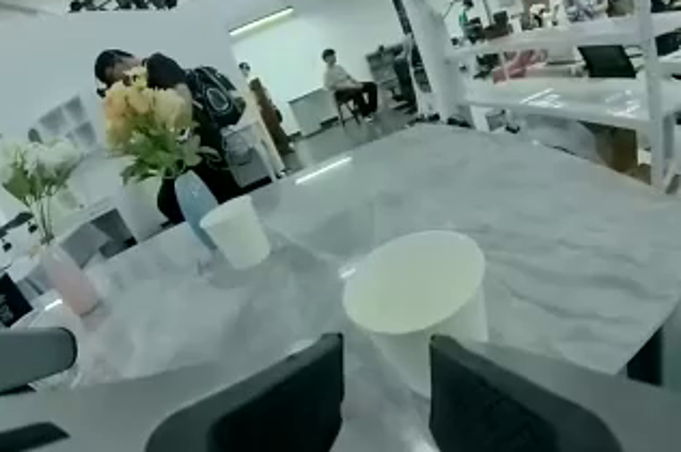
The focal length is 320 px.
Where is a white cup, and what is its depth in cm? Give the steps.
Position in the image: (419, 291)
Endpoints: (372, 341), (484, 261)
Size in pixels = sqrt((484 - 372)^2 + (341 - 261)^2) = 138 px
True size ≈ 6.4 cm
Distance from the camera = focal length * true size / size in pixels = 320 * 6.4 / 138 = 14.8 cm
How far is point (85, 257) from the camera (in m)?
1.31
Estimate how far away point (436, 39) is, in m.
2.70
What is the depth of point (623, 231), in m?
0.22
